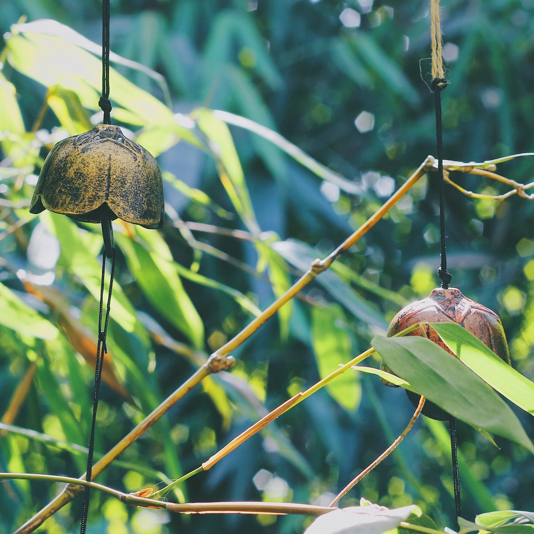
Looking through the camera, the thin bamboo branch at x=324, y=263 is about 0.449 m away.
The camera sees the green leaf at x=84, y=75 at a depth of 0.569 m.
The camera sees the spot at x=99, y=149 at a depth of 0.406 m.
